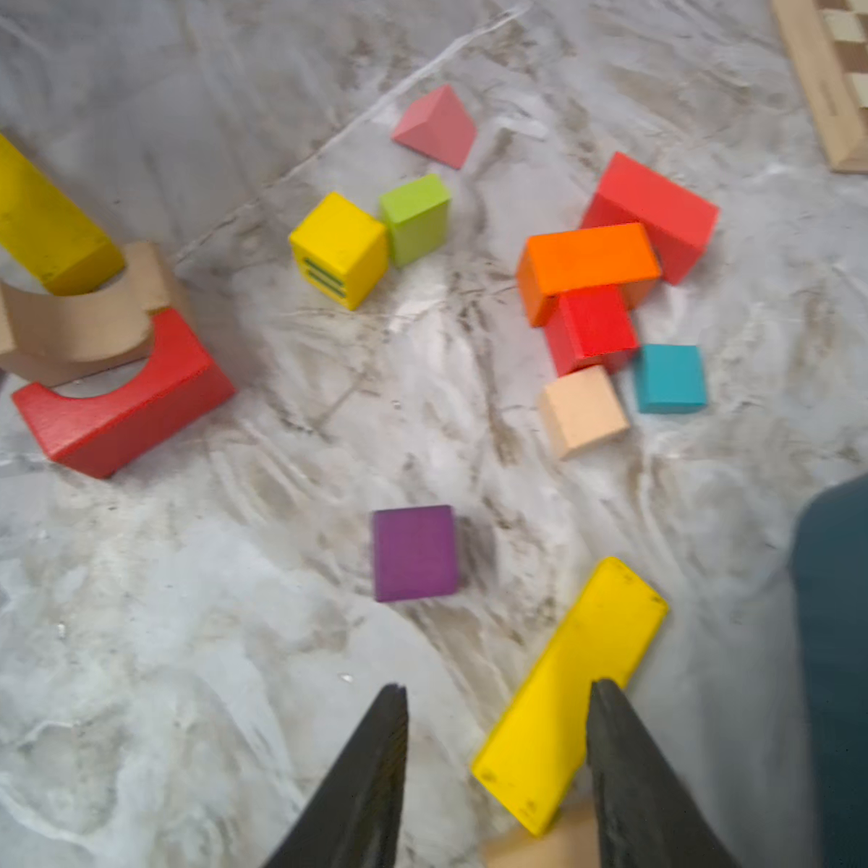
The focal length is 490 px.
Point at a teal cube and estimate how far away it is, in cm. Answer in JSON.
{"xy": [672, 390], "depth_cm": 22.5}
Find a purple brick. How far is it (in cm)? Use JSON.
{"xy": [417, 534], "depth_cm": 17.2}
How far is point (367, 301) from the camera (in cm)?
22.7
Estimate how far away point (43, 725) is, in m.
0.161
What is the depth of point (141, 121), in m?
0.234
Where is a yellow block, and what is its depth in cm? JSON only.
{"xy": [50, 236], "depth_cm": 19.4}
